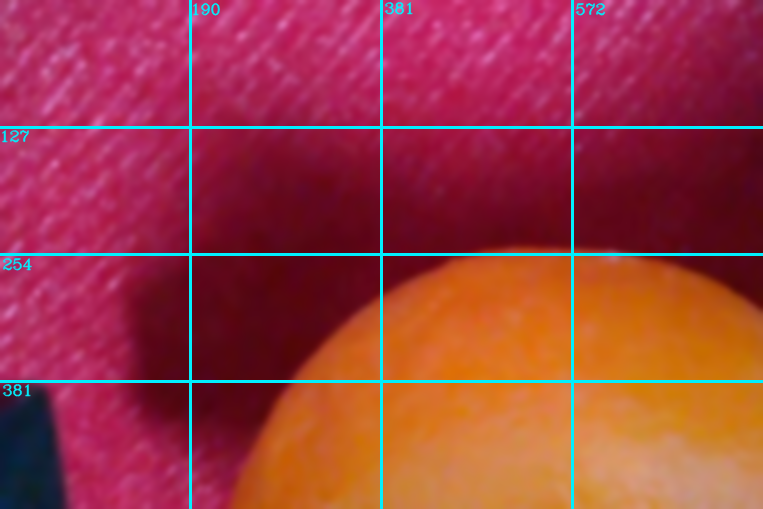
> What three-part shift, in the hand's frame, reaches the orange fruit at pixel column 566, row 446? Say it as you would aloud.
One centimetre right, two centimetres up, three centimetres back.
